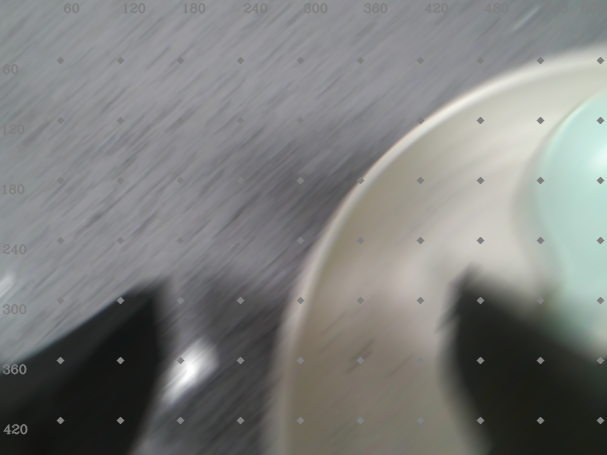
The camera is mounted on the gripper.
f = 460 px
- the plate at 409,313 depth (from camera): 14.3 centimetres.
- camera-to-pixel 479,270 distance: 14.5 centimetres.
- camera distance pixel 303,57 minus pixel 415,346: 2.5 centimetres.
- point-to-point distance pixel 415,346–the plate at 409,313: 1.0 centimetres.
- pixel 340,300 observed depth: 14.5 centimetres.
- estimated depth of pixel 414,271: 14.6 centimetres.
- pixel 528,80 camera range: 13.0 centimetres.
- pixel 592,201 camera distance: 13.6 centimetres.
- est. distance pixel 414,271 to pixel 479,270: 2.0 centimetres.
